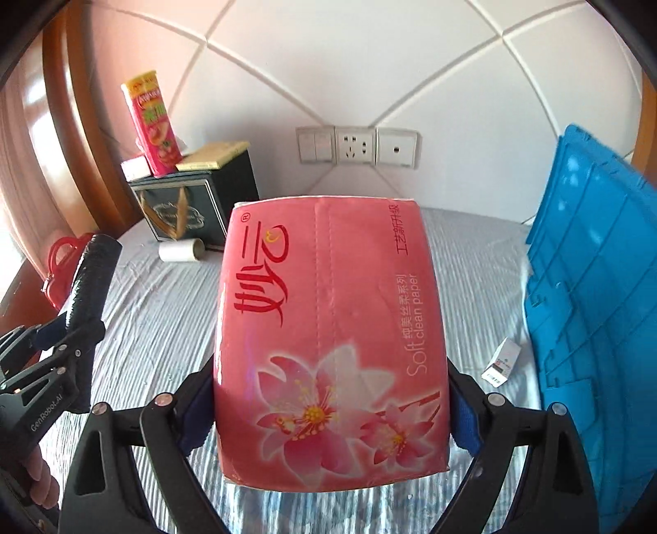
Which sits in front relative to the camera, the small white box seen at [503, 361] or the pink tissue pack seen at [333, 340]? pink tissue pack
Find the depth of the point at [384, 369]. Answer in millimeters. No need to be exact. 85
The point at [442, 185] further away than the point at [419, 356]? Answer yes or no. Yes.
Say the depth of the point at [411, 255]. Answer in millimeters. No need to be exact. 101
